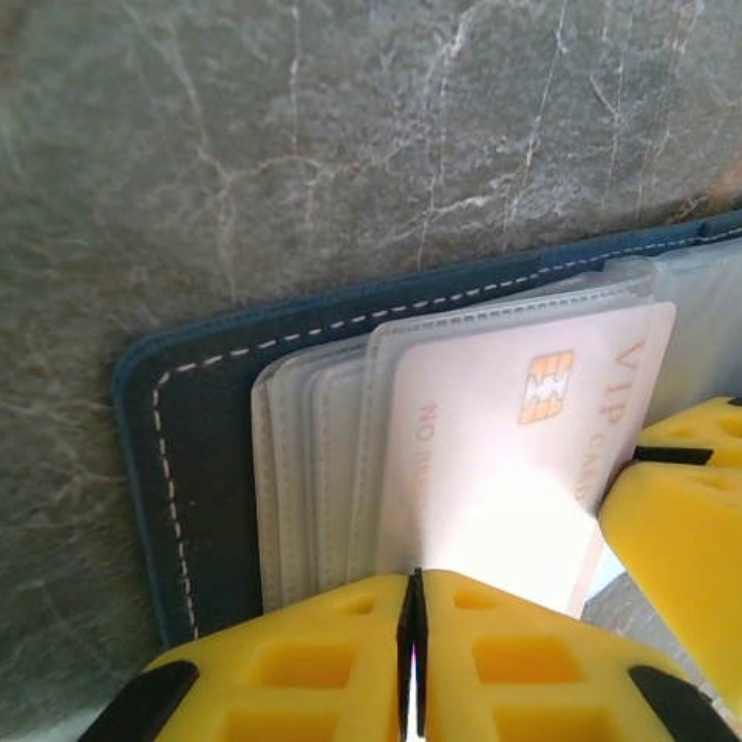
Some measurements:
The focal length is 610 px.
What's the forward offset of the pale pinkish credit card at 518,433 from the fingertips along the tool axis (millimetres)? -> roughly 11 millimetres
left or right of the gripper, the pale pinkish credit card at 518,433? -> right
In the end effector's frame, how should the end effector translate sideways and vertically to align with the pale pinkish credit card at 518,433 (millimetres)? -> right: 16 millimetres, then up: 23 millimetres
